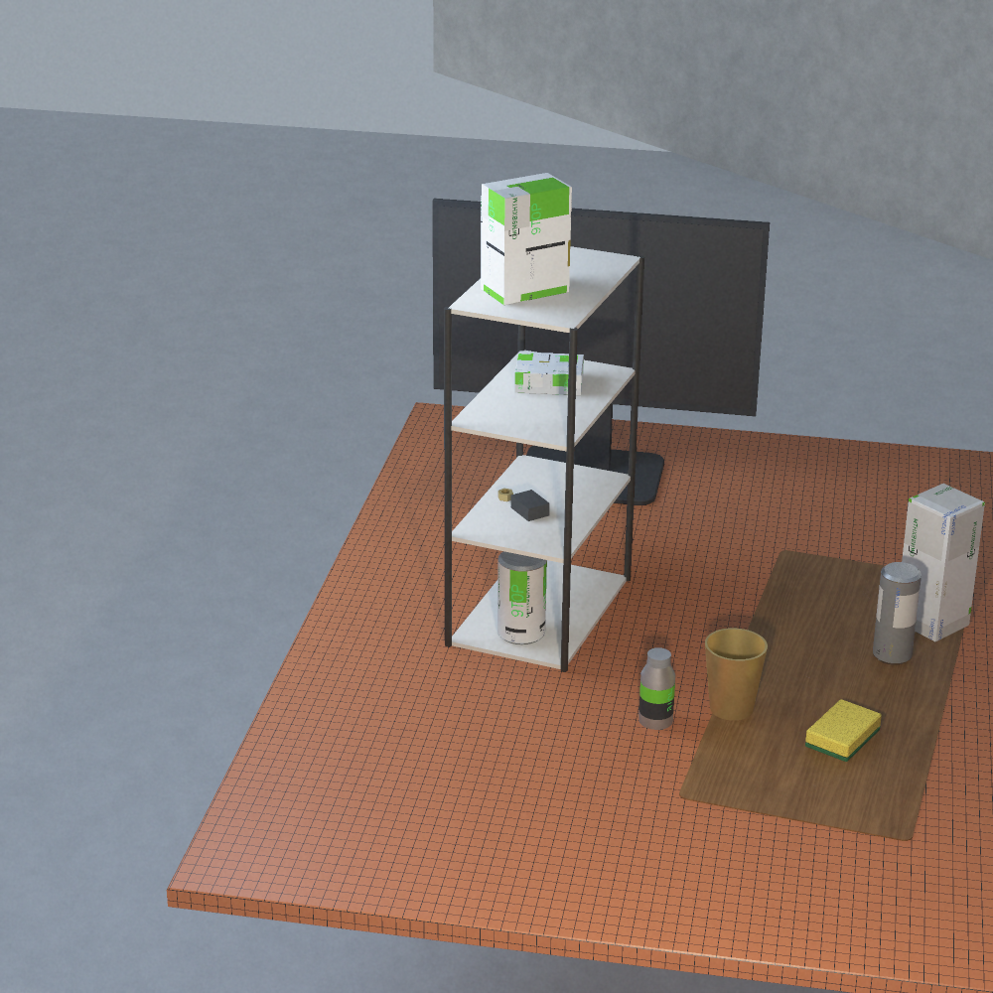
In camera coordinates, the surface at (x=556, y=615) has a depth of 3.01 m.
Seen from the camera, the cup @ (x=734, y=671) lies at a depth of 2.74 m.
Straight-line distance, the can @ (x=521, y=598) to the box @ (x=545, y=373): 0.30 m.
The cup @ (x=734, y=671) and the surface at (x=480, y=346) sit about 0.81 m from each other.
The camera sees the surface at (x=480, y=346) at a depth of 3.33 m.
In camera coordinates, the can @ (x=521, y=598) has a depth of 2.90 m.
